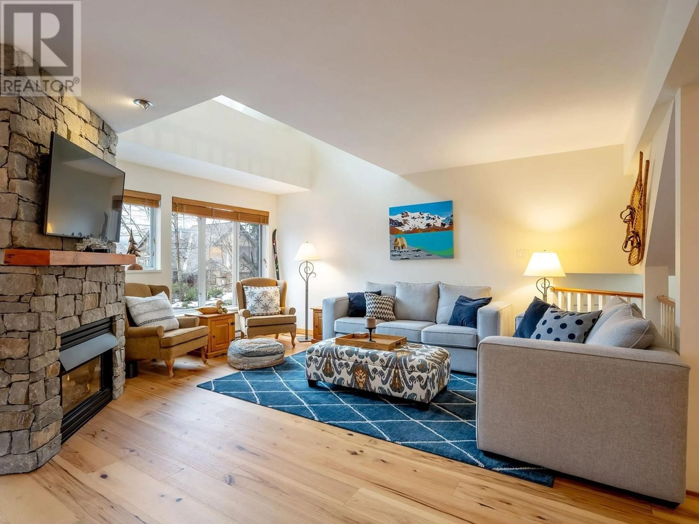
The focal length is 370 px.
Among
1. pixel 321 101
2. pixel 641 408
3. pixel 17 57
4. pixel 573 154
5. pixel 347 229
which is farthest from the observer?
pixel 347 229

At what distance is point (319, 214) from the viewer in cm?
607

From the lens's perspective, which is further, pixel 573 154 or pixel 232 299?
pixel 232 299

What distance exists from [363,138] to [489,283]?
7.93 ft

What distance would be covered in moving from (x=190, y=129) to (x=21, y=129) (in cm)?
226

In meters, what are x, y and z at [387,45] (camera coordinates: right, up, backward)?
(0.21, 1.24, -2.14)

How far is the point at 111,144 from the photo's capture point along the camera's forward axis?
333 centimetres

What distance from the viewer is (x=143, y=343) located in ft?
12.1

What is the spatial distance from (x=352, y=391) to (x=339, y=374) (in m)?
0.23

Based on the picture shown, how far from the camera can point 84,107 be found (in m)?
2.81

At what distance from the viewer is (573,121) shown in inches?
131

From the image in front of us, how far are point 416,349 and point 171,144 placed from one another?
3.30m

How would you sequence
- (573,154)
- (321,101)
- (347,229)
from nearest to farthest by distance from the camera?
(321,101), (573,154), (347,229)

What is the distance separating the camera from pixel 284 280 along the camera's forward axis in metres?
6.34

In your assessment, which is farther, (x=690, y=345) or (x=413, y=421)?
(x=413, y=421)

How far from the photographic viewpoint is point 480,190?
475 centimetres

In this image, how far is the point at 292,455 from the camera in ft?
7.37

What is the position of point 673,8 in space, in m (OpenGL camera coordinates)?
(1.48, 1.15, -1.70)

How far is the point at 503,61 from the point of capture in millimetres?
2330

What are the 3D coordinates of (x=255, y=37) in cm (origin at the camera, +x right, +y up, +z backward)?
(-51, 122, -203)

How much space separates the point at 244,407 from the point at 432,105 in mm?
2849

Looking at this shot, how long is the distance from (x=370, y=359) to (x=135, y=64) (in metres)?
2.62

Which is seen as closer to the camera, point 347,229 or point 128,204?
point 128,204
